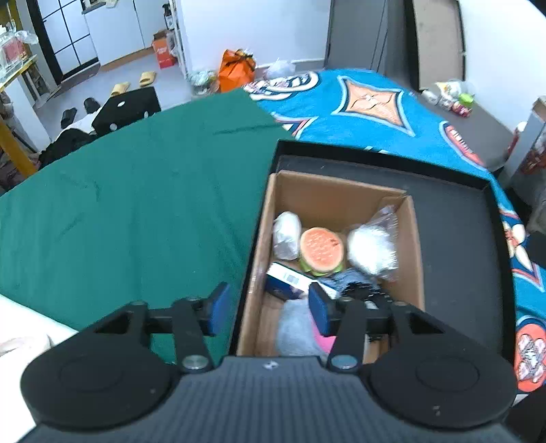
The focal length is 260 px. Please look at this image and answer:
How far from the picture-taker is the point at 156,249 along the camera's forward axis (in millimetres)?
340

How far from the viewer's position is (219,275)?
1.044 feet

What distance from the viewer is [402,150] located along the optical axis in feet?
1.417

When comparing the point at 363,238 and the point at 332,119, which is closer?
the point at 363,238

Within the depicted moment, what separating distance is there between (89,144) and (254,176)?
0.429 metres

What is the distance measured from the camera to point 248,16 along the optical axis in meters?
1.055

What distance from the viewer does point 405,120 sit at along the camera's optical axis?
18.80 inches

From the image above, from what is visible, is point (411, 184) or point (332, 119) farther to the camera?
point (332, 119)

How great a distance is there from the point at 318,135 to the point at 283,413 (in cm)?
47.3

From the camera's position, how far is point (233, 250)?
336 millimetres

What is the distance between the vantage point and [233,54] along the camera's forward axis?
3.685 ft

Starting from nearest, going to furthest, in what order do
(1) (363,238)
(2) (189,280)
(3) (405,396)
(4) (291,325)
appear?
(3) (405,396) → (4) (291,325) → (1) (363,238) → (2) (189,280)

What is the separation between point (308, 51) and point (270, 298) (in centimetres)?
169.5

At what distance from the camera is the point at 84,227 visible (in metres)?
0.364

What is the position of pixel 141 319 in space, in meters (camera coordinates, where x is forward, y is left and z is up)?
(0.077, 0.045, -0.032)

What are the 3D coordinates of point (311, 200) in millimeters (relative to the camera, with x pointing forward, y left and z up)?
(290, -48, 32)

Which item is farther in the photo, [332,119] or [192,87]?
[192,87]

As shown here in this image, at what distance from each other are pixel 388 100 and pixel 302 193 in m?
0.439

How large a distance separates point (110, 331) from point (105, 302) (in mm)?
296

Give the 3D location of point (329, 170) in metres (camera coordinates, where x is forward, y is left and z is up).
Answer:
(0.395, -0.097, 0.092)

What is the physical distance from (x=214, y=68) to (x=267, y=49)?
345 millimetres

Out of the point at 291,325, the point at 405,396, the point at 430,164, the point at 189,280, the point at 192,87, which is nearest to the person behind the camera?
the point at 405,396

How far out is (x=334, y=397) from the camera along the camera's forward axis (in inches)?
1.80
